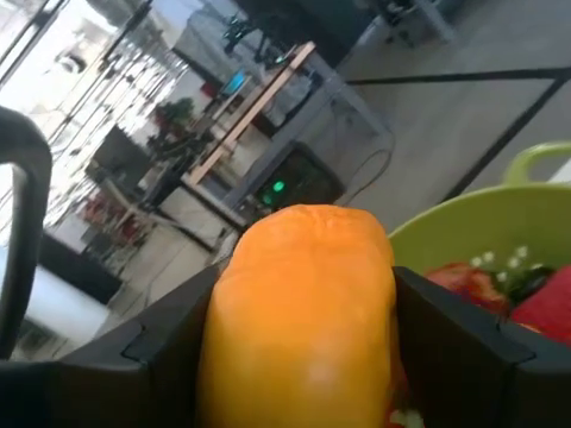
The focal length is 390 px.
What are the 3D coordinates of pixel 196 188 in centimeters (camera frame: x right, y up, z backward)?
(-66.9, 19.1, -288.6)

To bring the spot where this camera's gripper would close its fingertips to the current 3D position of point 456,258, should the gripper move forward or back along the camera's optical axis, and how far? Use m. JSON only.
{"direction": "forward", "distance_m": 0.087}

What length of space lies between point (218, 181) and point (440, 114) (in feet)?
5.356

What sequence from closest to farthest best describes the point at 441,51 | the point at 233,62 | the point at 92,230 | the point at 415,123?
1. the point at 415,123
2. the point at 441,51
3. the point at 233,62
4. the point at 92,230

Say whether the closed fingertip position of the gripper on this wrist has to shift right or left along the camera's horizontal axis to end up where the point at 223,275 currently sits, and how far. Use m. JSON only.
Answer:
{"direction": "left", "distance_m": 0.021}

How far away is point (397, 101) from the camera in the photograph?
310.2 centimetres

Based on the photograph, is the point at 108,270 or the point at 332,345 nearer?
the point at 332,345

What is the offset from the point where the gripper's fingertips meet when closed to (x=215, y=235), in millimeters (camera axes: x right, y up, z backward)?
(-666, -189, -3515)

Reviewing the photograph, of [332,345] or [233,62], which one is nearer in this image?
[332,345]

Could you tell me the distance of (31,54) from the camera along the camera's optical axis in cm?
361.5

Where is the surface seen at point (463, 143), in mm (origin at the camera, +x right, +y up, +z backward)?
(988, 393, -2170)

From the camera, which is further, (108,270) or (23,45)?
(108,270)

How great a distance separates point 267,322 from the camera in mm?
73

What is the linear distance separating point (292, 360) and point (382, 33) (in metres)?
4.793

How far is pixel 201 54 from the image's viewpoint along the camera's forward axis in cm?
343.8

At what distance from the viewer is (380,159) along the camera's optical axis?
2.759m

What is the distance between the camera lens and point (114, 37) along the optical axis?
370.2 cm

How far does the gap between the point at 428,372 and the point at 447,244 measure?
0.125 m

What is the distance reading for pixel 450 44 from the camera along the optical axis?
303.4cm

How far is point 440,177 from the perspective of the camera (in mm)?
2136

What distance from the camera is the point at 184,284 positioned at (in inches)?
3.52

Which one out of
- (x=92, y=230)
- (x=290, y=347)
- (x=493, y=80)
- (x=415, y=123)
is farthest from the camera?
(x=92, y=230)

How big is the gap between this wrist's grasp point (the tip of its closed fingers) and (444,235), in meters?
0.112

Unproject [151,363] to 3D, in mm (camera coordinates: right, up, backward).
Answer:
(-20, -23, -57)

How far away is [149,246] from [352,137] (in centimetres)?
256.3

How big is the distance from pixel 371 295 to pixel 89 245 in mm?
4751

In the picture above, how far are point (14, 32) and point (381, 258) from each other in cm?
463.0
